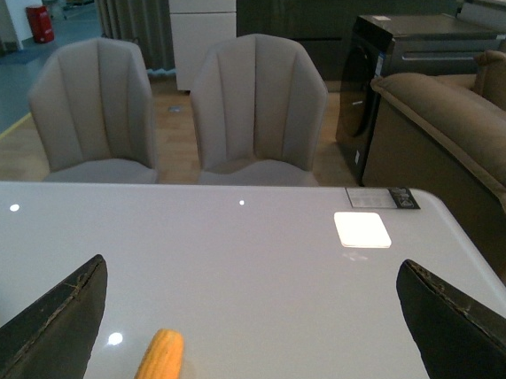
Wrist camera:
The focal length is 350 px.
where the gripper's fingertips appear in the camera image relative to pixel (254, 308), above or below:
Above.
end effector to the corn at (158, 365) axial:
158 millimeters.
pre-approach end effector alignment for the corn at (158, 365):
Left 78 millimeters, then down 284 millimeters.
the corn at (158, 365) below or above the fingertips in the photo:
Below.
